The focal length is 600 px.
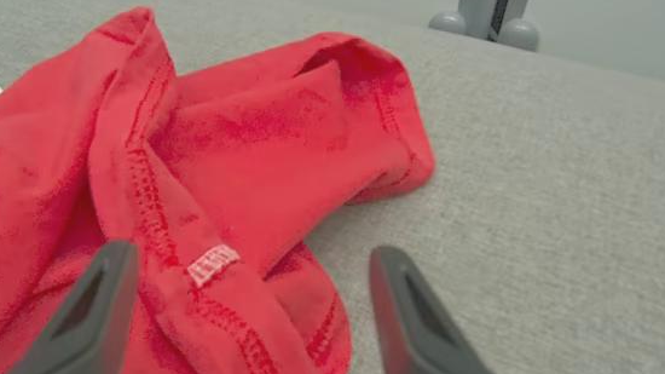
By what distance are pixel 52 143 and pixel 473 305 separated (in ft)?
0.446

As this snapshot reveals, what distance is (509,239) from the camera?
0.716 feet

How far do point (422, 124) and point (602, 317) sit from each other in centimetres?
9.9

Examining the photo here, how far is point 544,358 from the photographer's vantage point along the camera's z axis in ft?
0.596

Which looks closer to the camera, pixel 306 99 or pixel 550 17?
pixel 306 99

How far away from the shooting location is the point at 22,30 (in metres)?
0.327

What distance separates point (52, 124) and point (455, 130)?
6.88 inches

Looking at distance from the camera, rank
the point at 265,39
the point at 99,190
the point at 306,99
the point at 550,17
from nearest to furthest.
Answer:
the point at 99,190 < the point at 306,99 < the point at 265,39 < the point at 550,17

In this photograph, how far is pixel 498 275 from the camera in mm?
205

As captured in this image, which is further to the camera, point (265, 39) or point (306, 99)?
point (265, 39)

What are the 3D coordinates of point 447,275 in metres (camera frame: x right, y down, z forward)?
(0.038, 0.030, 0.203)

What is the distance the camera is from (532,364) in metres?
0.180

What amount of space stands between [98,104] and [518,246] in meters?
0.149

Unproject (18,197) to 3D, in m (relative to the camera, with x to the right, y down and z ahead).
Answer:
(-0.072, 0.002, 0.128)

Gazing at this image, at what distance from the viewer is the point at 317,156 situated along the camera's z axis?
0.203 metres

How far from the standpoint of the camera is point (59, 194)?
134 millimetres

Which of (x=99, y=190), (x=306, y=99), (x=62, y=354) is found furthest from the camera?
(x=306, y=99)

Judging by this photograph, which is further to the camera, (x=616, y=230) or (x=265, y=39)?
(x=265, y=39)

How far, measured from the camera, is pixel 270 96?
0.663 feet

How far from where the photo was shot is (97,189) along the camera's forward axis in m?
0.138

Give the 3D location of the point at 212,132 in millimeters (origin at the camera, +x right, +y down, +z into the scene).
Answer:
(-38, -17, 186)

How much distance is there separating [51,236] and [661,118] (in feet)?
0.920

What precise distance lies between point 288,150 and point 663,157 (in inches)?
6.67
